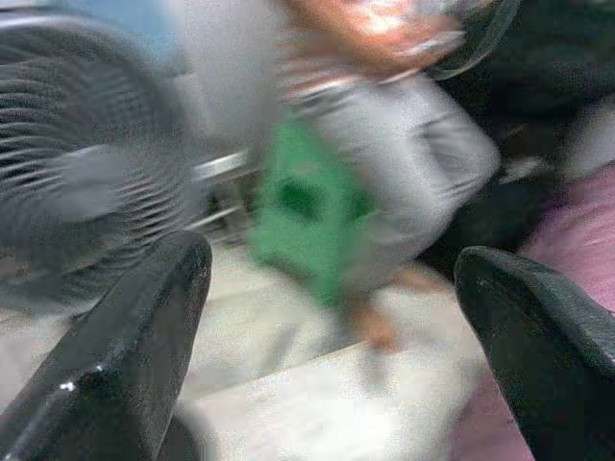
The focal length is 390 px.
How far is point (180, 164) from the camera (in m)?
0.461
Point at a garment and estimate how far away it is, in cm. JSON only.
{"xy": [419, 156], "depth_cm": 93.4}
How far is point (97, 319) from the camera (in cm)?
6.4
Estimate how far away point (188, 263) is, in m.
0.084
